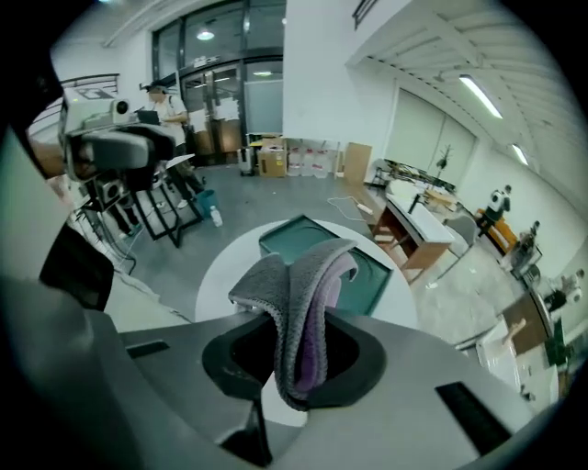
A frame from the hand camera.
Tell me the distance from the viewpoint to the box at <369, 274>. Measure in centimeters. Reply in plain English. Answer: The box at <369, 274> sits 23.6cm from the camera.
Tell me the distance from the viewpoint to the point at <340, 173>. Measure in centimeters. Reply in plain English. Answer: The point at <340, 173> sits 302.5cm from the camera.
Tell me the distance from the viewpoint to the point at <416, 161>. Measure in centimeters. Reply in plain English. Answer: The point at <416, 161> sits 274.9cm from the camera.
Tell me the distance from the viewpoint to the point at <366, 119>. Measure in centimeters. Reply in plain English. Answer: The point at <366, 119> sits 225.9cm from the camera.
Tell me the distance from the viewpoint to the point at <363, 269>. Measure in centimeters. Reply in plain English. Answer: The point at <363, 269> sits 24.5cm from the camera.
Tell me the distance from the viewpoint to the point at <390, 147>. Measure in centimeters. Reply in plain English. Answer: The point at <390, 147> sits 262.7cm from the camera.
